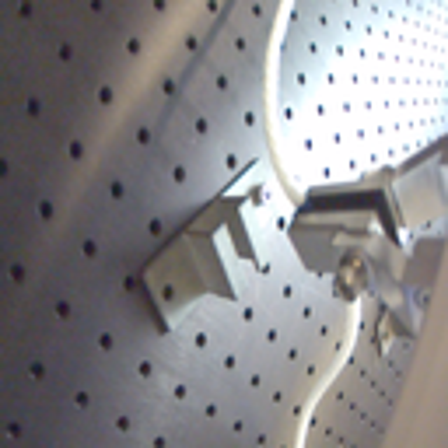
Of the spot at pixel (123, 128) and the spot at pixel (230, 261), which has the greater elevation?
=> the spot at pixel (230, 261)
